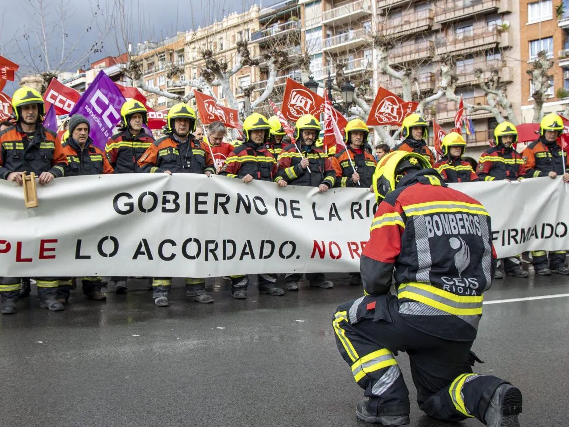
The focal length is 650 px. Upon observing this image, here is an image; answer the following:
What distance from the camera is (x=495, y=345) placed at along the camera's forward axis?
224 inches

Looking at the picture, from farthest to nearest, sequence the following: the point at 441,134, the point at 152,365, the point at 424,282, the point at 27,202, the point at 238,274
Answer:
the point at 441,134 → the point at 238,274 → the point at 27,202 → the point at 152,365 → the point at 424,282

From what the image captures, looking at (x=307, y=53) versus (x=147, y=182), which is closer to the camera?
(x=147, y=182)

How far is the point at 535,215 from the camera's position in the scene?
34.2 feet

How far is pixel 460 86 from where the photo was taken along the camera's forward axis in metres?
47.9

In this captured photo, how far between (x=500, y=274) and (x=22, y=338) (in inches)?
288

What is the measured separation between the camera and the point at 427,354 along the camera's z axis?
3.73 meters

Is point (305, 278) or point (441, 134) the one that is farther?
point (441, 134)

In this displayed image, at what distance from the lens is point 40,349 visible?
5.17 metres

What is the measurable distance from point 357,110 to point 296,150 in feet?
67.5

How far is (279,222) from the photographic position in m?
8.37

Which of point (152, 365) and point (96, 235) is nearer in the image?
point (152, 365)

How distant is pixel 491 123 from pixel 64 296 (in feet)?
150

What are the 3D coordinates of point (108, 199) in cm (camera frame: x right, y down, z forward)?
(-202, -16, 726)

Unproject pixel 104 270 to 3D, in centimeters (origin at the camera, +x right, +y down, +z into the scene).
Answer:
(-203, 64, 716)

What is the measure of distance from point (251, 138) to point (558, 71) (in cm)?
4100

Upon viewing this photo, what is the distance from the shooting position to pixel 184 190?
301 inches

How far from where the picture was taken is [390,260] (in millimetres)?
3602

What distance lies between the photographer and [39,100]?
686 centimetres

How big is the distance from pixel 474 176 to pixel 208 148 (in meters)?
4.42

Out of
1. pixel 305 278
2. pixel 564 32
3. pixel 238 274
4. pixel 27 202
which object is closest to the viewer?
pixel 27 202

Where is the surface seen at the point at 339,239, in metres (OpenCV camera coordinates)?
(0.74, 0.35, 8.90)

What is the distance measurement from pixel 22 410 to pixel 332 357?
241cm
